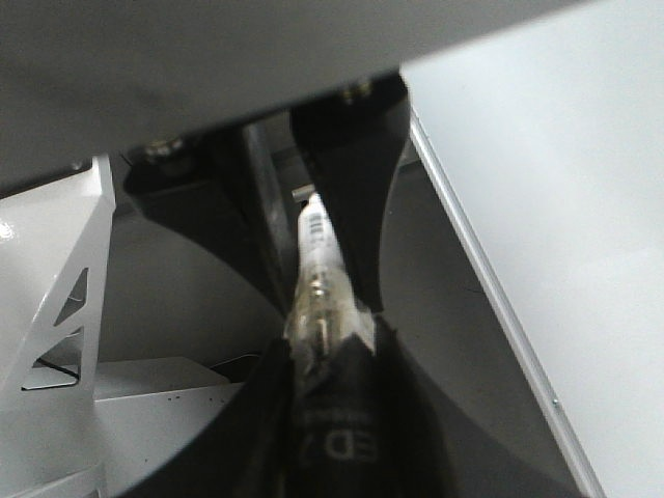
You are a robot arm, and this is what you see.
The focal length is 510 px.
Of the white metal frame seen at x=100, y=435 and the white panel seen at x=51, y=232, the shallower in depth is the white panel.
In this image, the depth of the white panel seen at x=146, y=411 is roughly 60.7 cm.
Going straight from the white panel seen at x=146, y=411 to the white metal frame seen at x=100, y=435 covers 7.7 cm.
